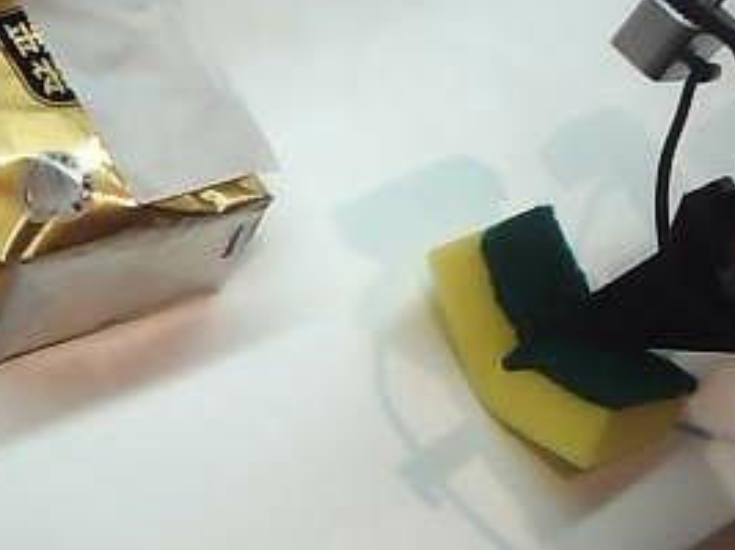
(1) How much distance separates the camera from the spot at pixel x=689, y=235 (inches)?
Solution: 17.4 in
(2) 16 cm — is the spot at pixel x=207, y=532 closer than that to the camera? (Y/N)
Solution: N
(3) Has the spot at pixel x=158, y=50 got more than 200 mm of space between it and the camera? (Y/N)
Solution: Y
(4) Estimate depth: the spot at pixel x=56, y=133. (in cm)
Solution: 37.4 cm
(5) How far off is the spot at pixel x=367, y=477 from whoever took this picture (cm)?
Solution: 43.0 cm
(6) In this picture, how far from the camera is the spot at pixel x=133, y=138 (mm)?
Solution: 389 mm
